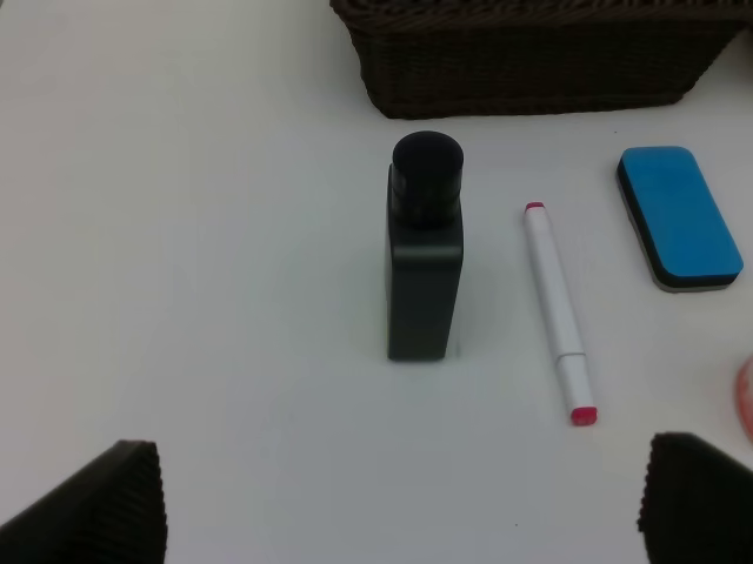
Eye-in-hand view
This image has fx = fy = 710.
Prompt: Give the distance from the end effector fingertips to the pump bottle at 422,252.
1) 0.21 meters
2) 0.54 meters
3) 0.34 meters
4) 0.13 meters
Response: 1) 0.21 meters

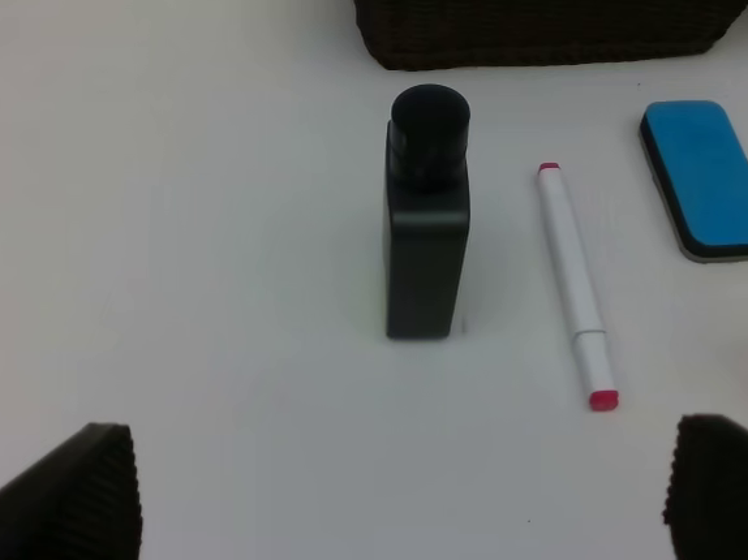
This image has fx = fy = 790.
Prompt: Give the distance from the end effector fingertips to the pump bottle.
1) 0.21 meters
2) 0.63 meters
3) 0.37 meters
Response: 1) 0.21 meters

